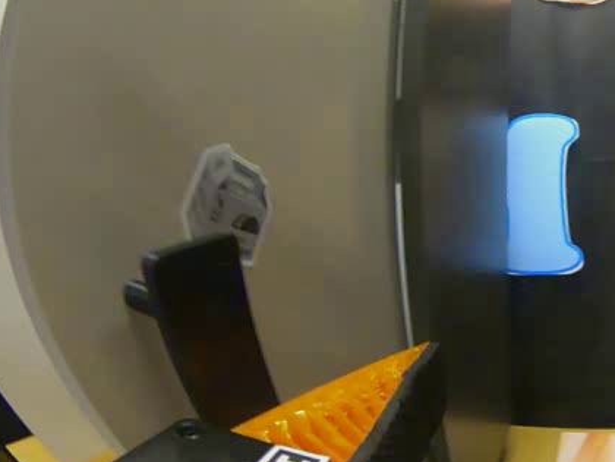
### Tell me if point (456, 134) is nearer to the camera than 10cm. Yes or no?
no

### Tell me if point (466, 96) is nearer to the camera than 50cm. Yes or no?
yes

### Tell me if point (511, 434) is nearer to the camera than 30cm. Yes or no?
no

### Tell me if point (343, 223) is nearer to the camera than 53cm. Yes or no?
yes

### Tell me if point (299, 446) is nearer to the camera than 6cm. Yes or no?
no

### Tell me if point (519, 251) is nearer to the camera than 30cm. Yes or no?
no

### Judge whether point (571, 415) lies more than 200cm away from the camera. Yes or no?
no

### I want to know how far point (466, 96) is from point (343, 223).
18.2cm

